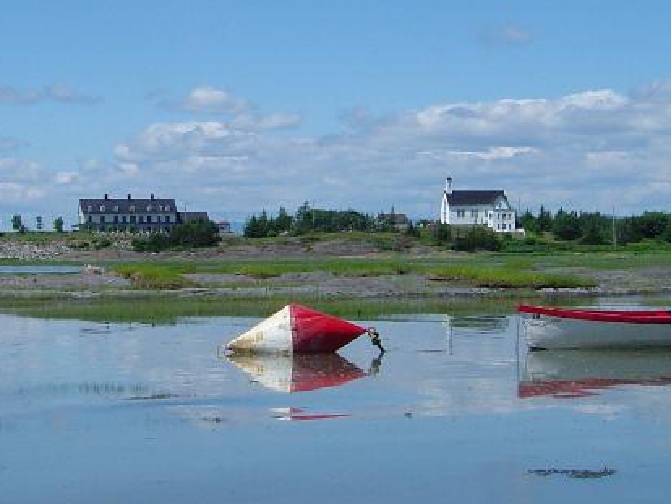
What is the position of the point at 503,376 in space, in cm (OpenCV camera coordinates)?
(360, 269, 3034)

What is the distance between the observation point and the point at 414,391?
27.9 meters

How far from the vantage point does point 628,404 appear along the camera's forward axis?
25946 millimetres

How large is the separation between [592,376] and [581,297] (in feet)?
96.5

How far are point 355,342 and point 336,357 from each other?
3.79m

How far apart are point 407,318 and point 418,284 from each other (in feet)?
63.5

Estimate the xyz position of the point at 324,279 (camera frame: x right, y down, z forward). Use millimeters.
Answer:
(-564, 1424, 71831)

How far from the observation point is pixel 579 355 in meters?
33.9

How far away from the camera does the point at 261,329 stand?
35927 millimetres

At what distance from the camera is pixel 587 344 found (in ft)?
112

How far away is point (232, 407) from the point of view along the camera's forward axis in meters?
25.4

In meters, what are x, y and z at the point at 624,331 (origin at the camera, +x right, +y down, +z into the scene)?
(6.96, 1.91, 34.09)

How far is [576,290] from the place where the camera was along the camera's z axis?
64.3 m

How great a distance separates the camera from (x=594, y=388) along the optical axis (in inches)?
1121

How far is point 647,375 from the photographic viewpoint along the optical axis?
30873 millimetres

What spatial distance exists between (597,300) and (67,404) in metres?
35.7

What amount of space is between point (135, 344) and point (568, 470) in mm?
21589
